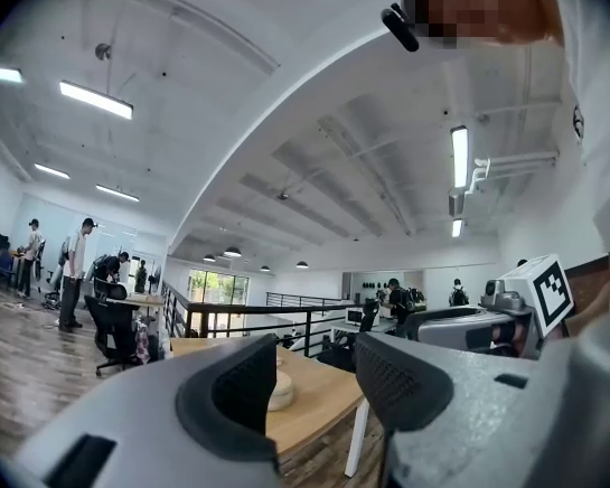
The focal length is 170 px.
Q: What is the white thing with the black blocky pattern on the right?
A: It's a square visual marker, like the tags used for camera tracking.
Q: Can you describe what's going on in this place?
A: This is a bright indoor space with white walls, a high white ceiling with strip lights, and a wood-look floor. Several people are standing around in the background, beyond a wooden table and a dark railing. Gripper jaws with dark textured pads fill the foreground.
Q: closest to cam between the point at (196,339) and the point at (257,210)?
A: The point at (196,339), by the look of it.
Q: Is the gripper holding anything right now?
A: No, the jaws are open and nothing is gripped between them.
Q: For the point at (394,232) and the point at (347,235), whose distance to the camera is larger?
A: The more distant is the point at (347,235).
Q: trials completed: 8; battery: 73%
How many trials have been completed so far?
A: 8 trials have been completed.
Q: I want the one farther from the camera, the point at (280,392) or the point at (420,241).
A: The point at (420,241) is the farther one.
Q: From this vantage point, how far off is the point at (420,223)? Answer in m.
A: Roughly 4.51 meters from the viewpoint.
